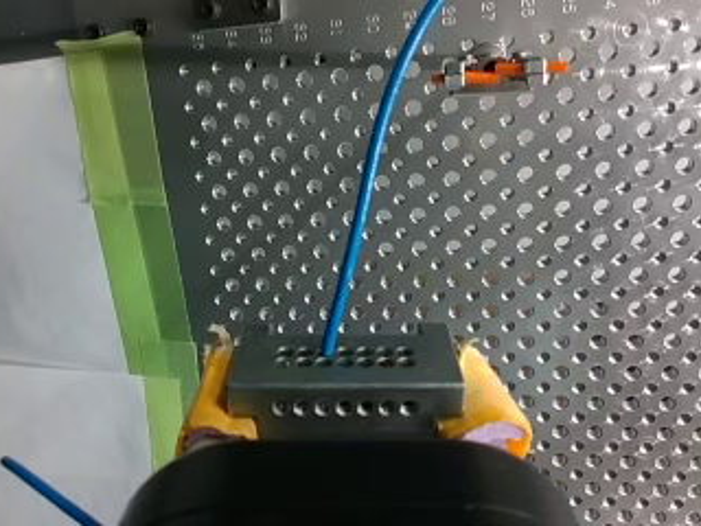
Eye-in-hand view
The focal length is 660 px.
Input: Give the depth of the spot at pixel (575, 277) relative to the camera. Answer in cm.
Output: Estimated at 38.1 cm.
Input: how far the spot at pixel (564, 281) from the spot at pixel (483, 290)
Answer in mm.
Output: Around 46 mm.
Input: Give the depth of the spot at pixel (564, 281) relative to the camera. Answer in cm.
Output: Estimated at 38.4 cm.
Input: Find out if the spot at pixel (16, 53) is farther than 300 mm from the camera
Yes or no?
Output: yes
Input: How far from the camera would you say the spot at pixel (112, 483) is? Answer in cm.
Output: About 48.6 cm.
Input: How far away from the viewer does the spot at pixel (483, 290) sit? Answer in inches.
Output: Maybe 15.4 in.
